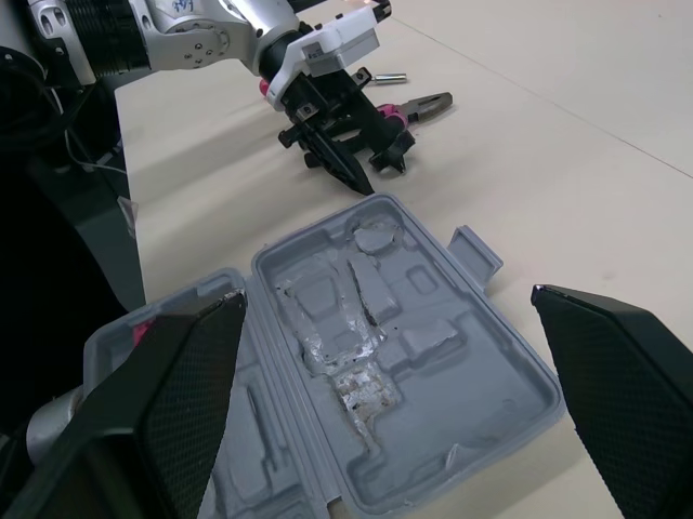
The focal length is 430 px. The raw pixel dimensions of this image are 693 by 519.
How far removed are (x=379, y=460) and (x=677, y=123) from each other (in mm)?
339

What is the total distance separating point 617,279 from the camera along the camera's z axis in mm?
258

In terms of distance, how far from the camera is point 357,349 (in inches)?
10.20

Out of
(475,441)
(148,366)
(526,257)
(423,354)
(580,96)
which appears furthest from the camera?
(580,96)

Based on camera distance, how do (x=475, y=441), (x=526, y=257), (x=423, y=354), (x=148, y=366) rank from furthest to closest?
(x=526, y=257)
(x=423, y=354)
(x=475, y=441)
(x=148, y=366)

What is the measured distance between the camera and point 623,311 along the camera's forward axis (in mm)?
74

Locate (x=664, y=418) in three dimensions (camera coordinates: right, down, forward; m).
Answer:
(0.045, 0.023, 0.062)

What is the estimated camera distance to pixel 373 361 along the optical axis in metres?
0.251

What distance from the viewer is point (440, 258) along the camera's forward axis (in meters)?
0.282

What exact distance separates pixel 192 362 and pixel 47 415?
36.4cm

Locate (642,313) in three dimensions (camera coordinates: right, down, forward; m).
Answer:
(0.050, 0.009, 0.074)

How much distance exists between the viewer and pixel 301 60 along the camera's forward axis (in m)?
0.307

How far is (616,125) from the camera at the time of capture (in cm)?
34.8

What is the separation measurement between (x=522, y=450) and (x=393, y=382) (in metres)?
0.072

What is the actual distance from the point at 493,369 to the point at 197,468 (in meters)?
0.191

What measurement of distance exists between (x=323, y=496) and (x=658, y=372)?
17.8cm

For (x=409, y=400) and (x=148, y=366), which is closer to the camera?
(x=148, y=366)

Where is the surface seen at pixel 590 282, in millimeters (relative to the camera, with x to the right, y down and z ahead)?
(146, 14, 260)

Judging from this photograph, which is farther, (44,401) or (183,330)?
(44,401)

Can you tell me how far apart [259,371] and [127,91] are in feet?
1.842

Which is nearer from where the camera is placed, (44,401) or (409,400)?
(409,400)

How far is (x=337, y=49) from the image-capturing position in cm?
28.2

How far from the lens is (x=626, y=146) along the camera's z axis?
1.083 ft
